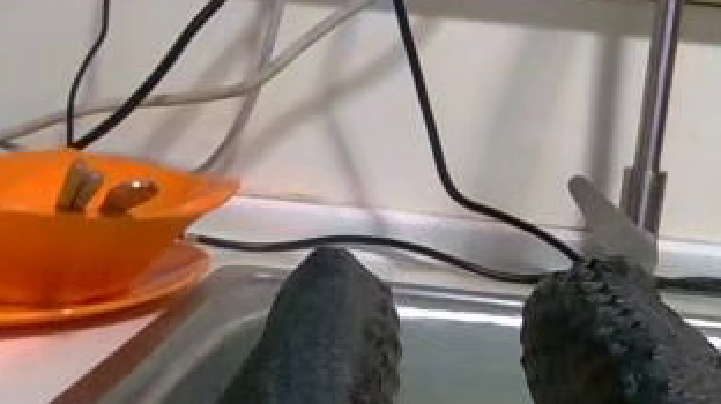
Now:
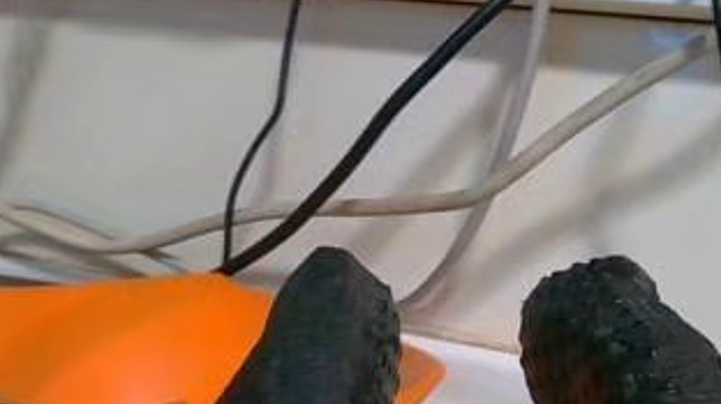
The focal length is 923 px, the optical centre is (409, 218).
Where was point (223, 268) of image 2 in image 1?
[72, 146]
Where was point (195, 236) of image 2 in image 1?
[40, 129]
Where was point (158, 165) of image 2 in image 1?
[2, 77]
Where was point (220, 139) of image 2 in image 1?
[53, 56]
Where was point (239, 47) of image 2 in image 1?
out of view
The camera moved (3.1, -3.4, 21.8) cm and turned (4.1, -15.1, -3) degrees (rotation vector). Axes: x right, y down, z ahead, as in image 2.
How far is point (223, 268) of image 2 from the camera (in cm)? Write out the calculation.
Same point in image 1: (72, 146)
Lens distortion: small
Corrected for the turn = (72, 146) rotated by (-4.1, 15.1, 3) degrees = (332, 204)
Shift in x = 332 - 223 = 109 px
Pixels from centre = 332 - 409 = -77 px
Depth = (focal length × move right - pixels from centre × move ahead) / shift = (923 × 3.1 - (-77) × 21.8) / 109 = (2861.3 - (-1678.6)) / 109 = 4539.9 / 109 = 41.7 cm
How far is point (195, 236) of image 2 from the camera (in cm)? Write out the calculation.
Same point in image 1: (40, 129)
Lens distortion: small
Corrected for the turn = (40, 129) rotated by (-4.1, 15.1, 3) degrees = (305, 188)
Shift in x = 305 - 195 = 110 px
Pixels from centre = 305 - 409 = -104 px
Depth = (focal length × move right - pixels from centre × move ahead) / shift = (923 × 3.1 - (-104) × 21.8) / 110 = (2861.3 - (-2267.2)) / 110 = 5128.5 / 110 = 46.6 cm
